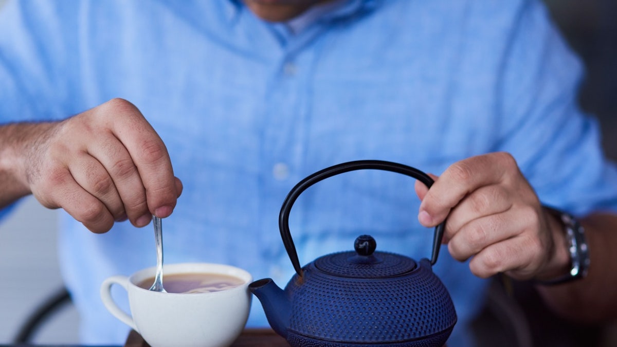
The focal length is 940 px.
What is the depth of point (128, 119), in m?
0.75
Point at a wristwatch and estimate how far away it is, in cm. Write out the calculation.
Location: (573, 248)
Endpoints: (568, 213), (575, 279)
Apparent span = √((575 − 568)² + (279 − 213)²) = 66 px
Actual span ≈ 6.6 cm
Depth = focal length × actual span ÷ apparent span = 940 × 6.6 ÷ 66 = 94.0 cm
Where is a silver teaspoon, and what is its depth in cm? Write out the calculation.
Location: (158, 255)
Endpoints: (157, 217), (158, 291)
Apparent span = √((158 − 157)² + (291 − 217)²) = 74 px
Actual span ≈ 5.9 cm
Depth = focal length × actual span ÷ apparent span = 940 × 5.9 ÷ 74 = 74.9 cm
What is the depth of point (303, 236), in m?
1.13
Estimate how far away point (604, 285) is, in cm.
109.9
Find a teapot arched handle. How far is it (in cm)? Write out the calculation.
Location: (343, 169)
Endpoints: (280, 211), (431, 184)
Apparent span = √((431 − 280)² + (211 − 184)²) = 153 px
Actual span ≈ 11.4 cm
Depth = focal length × actual span ÷ apparent span = 940 × 11.4 ÷ 153 = 70.0 cm
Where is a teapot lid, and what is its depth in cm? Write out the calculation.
Location: (365, 261)
Endpoints: (314, 261), (416, 263)
Apparent span = √((416 − 314)² + (263 − 261)²) = 102 px
Actual span ≈ 7.7 cm
Depth = focal length × actual span ÷ apparent span = 940 × 7.7 ÷ 102 = 71.0 cm
